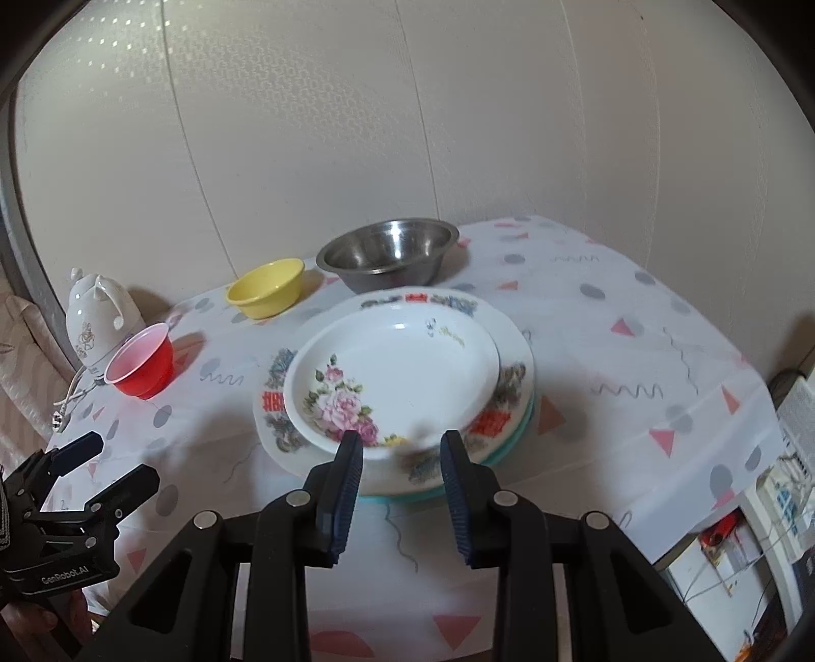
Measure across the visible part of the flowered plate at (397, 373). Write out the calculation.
Real size ≈ 15.0 cm
Opposite edges: (284, 398), (499, 362)
Size in pixels = √((499 − 284)² + (398 − 362)²) = 218 px
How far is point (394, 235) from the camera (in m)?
0.41
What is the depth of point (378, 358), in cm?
25.8
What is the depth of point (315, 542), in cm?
6.5
